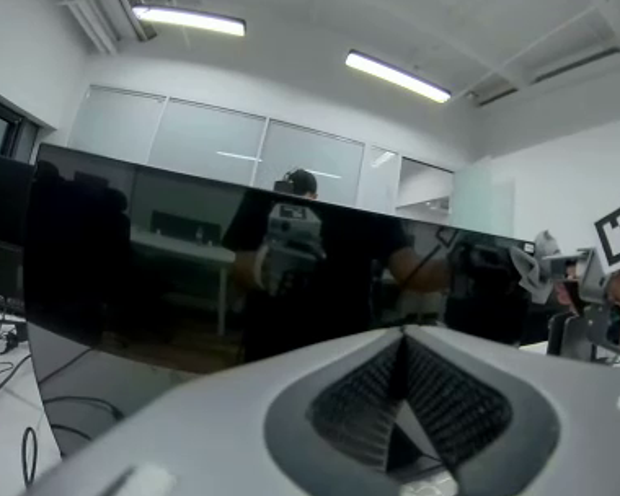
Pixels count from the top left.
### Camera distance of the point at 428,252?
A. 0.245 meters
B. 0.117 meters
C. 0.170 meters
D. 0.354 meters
A

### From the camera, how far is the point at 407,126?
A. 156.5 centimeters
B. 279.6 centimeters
B

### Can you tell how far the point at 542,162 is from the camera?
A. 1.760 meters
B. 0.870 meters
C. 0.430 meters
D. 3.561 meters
A

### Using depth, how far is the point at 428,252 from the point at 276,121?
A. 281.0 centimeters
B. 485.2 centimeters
A

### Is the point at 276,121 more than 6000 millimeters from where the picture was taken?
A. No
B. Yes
A

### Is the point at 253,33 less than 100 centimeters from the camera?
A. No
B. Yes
A

